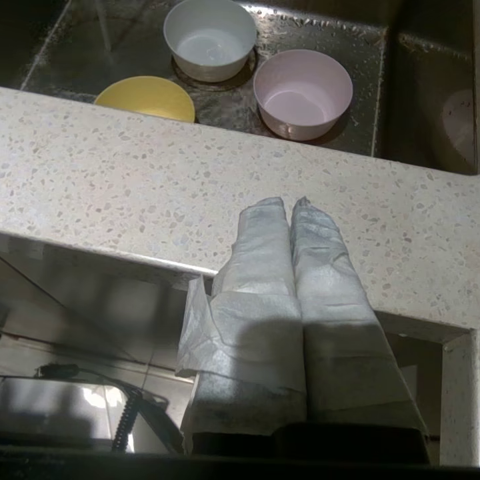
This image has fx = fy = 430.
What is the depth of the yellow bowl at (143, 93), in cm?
53.4
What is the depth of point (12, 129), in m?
0.274
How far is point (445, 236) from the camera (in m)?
0.254
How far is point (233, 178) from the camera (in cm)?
26.5
